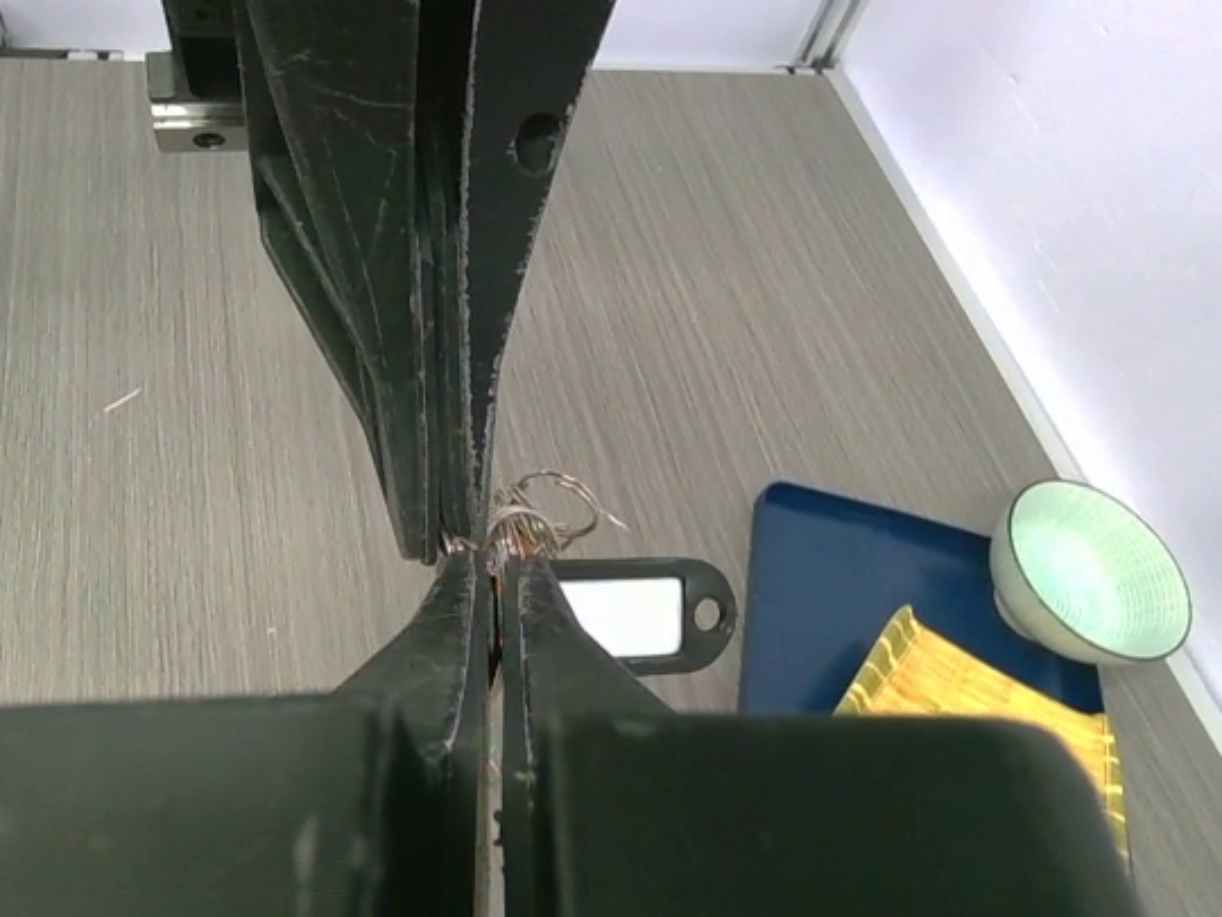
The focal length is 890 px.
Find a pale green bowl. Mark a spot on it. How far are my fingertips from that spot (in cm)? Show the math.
Where the fingertips would meet: pixel (505, 575), depth: about 14.9 cm
Pale green bowl: pixel (1089, 583), depth: about 51.9 cm
Ahead = object depth - fingertip depth = 51.9 - 14.9 = 37.0 cm
Right of the fingertips: about 33.9 cm
Down from the fingertips: about 5.0 cm
Total distance = sqrt(ahead^2 + right^2 + down^2) = sqrt(37.0^2 + 33.9^2 + 5.0^2) = 50.4 cm
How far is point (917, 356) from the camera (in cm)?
64.3
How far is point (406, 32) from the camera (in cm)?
11.3
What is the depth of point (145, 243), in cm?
57.6
